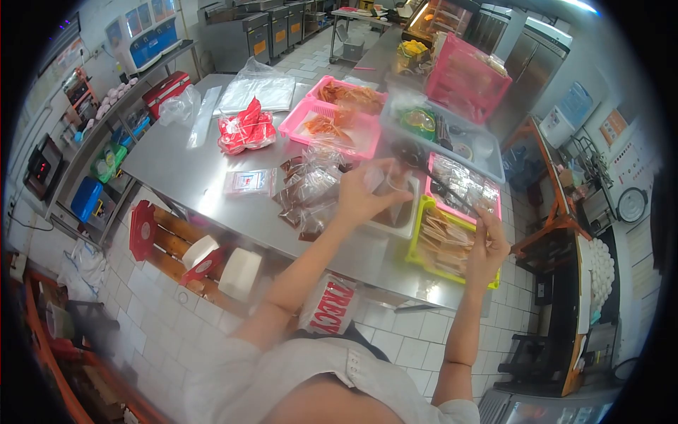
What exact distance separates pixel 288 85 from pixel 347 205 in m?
0.735

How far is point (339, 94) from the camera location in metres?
0.736

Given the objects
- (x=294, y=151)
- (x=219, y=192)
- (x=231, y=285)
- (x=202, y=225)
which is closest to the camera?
(x=219, y=192)

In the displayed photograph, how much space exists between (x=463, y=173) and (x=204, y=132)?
2.965 feet

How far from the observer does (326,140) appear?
1.953 feet

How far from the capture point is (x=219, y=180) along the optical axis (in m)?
0.569

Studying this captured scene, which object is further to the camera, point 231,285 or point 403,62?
point 403,62

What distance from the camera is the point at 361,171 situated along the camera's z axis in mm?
303

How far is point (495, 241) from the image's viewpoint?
23.3 cm

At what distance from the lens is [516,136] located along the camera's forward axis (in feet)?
4.593

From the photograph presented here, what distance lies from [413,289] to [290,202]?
1.272 feet

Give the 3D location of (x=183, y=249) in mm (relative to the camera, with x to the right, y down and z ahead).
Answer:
(-706, 140, 827)

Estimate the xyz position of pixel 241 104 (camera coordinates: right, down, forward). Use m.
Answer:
(-0.371, -0.452, 0.715)

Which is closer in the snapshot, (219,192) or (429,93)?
(219,192)

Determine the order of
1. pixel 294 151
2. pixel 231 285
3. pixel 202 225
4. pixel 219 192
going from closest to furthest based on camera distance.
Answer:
pixel 219 192 < pixel 294 151 < pixel 231 285 < pixel 202 225

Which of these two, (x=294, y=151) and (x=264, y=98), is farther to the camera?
(x=264, y=98)

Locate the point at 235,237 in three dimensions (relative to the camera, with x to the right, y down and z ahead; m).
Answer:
(-0.438, 0.082, 0.878)

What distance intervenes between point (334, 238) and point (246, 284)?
2.033 ft

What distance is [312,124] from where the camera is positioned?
683mm

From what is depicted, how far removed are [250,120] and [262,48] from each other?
1830 mm

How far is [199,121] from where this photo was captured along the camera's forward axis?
2.131ft

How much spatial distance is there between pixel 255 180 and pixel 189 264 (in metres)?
0.525

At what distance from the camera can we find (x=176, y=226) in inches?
34.04
